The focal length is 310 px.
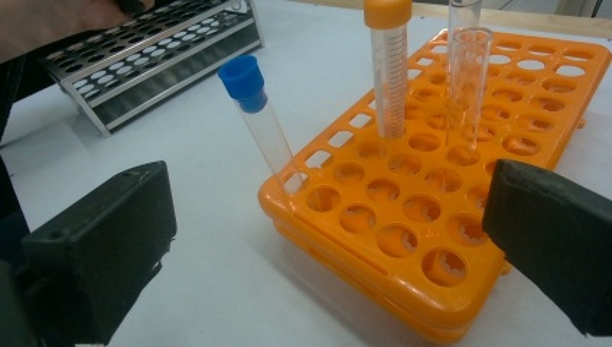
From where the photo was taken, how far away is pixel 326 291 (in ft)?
0.604

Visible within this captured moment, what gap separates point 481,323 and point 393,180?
8.6cm

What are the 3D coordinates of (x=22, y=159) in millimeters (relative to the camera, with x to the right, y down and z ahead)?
(-319, -15, 351)

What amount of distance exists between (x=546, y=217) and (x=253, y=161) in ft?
0.765

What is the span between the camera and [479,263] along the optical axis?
5.16 inches

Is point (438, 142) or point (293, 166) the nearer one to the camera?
point (293, 166)

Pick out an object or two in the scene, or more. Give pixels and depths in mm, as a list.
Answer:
- orange tube rack [462, 195]: 156 mm
- orange-capped tube [387, 68]: 157 mm

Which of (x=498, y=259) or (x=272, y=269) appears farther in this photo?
(x=272, y=269)

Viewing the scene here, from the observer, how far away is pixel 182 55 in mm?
376

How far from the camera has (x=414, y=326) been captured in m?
0.144

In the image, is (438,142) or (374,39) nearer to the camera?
(374,39)

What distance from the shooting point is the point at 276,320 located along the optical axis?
17.7 centimetres

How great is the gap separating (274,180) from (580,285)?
14.4 centimetres

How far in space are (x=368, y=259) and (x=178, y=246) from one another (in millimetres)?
149

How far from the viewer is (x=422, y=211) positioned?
6.30 inches

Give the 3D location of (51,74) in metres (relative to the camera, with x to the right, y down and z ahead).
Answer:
(-0.275, -0.107, 0.337)

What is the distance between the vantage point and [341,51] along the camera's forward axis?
0.400 metres

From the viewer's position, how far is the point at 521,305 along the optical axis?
0.535 feet
